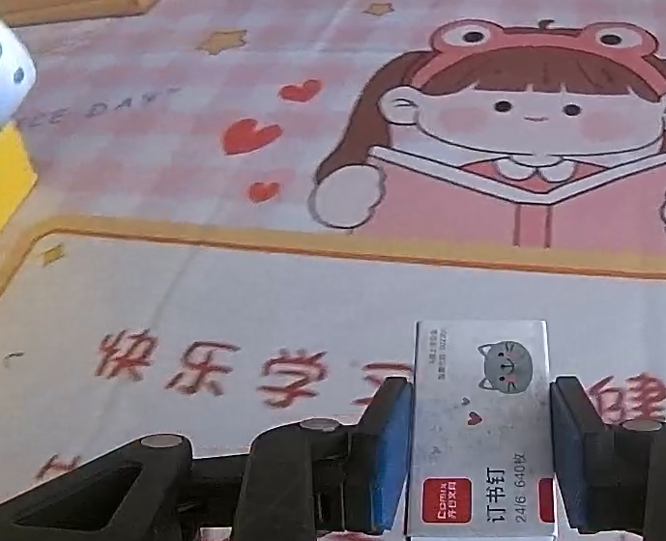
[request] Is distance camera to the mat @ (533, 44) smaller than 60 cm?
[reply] yes
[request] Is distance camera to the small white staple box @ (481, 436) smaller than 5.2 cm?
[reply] no
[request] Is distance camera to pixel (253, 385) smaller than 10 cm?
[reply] no
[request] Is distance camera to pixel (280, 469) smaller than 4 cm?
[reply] no
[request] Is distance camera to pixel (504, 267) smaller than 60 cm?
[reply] yes
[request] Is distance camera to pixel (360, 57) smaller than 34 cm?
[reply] no
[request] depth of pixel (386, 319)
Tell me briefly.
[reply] It's roughly 28.1 cm from the lens.
